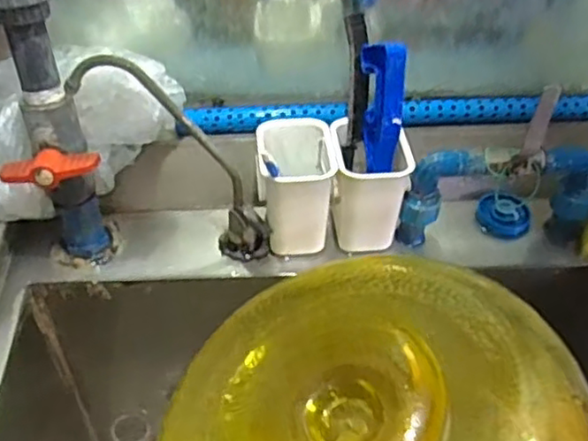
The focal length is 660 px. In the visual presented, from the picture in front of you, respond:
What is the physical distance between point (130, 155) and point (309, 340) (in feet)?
1.180

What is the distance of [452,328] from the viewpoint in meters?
0.368

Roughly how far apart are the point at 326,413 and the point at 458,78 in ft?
1.547

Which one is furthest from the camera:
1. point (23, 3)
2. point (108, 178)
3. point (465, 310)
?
point (108, 178)

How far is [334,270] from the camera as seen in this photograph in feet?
1.426

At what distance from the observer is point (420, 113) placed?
2.357ft

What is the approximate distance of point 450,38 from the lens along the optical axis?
0.689 meters

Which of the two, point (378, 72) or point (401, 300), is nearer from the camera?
point (401, 300)

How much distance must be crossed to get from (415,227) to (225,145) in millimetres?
217

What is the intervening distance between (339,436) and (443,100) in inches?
18.14

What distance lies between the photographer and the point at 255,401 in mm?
381

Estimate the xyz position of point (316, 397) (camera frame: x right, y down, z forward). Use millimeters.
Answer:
(13, 101, 373)

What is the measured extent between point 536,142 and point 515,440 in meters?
0.342

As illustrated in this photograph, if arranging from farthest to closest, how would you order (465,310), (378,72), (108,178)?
1. (108,178)
2. (378,72)
3. (465,310)

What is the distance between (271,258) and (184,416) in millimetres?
299

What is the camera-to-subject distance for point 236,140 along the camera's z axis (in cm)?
70.0

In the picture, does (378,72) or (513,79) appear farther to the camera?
(513,79)

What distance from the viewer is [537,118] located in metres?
0.580

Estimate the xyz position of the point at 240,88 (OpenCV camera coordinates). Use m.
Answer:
(-0.058, -0.140, 0.708)

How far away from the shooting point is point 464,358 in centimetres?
35.6

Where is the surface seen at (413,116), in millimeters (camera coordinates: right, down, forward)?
(130, -113, 718)

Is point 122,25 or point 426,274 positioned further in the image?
point 122,25

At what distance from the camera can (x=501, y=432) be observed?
0.324 m
